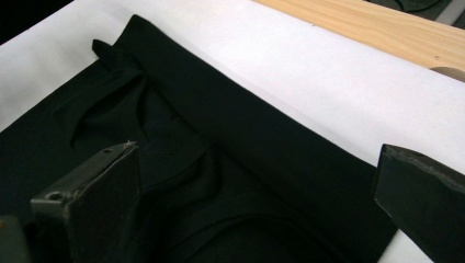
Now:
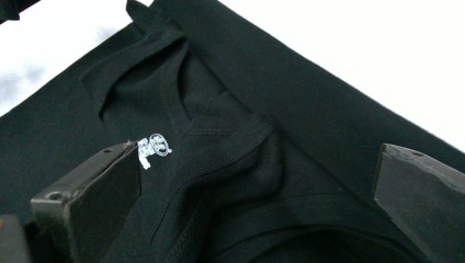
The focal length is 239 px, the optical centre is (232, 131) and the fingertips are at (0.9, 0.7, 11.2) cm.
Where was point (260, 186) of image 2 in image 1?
[202, 191]
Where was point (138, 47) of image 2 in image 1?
[103, 84]
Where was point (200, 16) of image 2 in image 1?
[156, 55]
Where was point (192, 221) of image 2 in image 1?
[146, 224]
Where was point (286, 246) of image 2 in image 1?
[224, 234]
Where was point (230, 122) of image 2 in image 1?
[178, 142]
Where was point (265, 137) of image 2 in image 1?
[203, 153]
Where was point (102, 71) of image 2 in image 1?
[71, 106]
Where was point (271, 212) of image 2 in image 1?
[211, 210]
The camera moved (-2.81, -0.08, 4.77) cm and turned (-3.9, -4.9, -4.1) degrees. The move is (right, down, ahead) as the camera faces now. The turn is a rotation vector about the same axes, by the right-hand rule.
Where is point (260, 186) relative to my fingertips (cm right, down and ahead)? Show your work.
Same point in image 1: (202, 191)
Lens distortion: small
Without the rotation = (202, 191) rotated by (3.9, 4.9, 4.1) degrees = (219, 172)
Disparity in x = 219 - 260 = -41 px
Pixels from centre = 219 - 232 = -13 px
Depth = (focal length * move right - pixels from centre * move ahead) / disparity = (239 * (-2.81) - (-13) * 4.77) / (-41) = (-671.59 - (-62.01)) / (-41) = -609.58 / (-41) = 14.9 cm
Right of the camera = (x - centre x) * depth / focal length = (260 - 232) * 14.9 / 239 = 1.7 cm
Down from the camera = (y - centre y) * depth / focal length = (186 - 131) * 14.9 / 239 = 3.4 cm
From the fingertips = (right, down, depth) - fingertips = (1.7, 3.4, 14.9) - (0.9, 0.7, 11.2) = (0.8, 2.7, 3.7) cm
If I closed now, would that point be between the fingertips? no
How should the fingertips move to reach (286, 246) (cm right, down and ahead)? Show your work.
Same point in image 1: (224, 234)
Lens distortion: small
Without the rotation = (224, 234) rotated by (3.9, 4.9, 4.1) degrees = (238, 215)
Disparity in x = 238 - 286 = -48 px
Pixels from centre = 238 - 232 = 6 px
Depth = (focal length * move right - pixels from centre * move ahead) / disparity = (239 * (-2.81) - 6 * 4.77) / (-48) = (-671.59 - 28.62) / (-48) = -700.21 / (-48) = 14.6 cm
Right of the camera = (x - centre x) * depth / focal length = (286 - 232) * 14.6 / 239 = 3.3 cm
Down from the camera = (y - centre y) * depth / focal length = (246 - 131) * 14.6 / 239 = 7.0 cm
From the fingertips = (right, down, depth) - fingertips = (3.3, 7.0, 14.6) - (0.9, 0.7, 11.2) = (2.4, 6.3, 3.4) cm
If I closed now, would that point be between the fingertips? no
